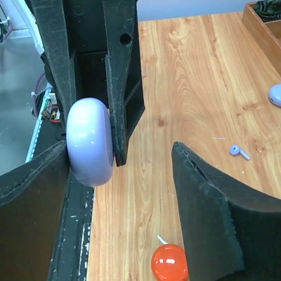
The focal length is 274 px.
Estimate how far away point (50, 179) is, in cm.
11.1
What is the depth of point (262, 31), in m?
0.589
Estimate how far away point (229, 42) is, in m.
0.633
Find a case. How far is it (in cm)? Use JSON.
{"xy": [90, 140], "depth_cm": 13.5}
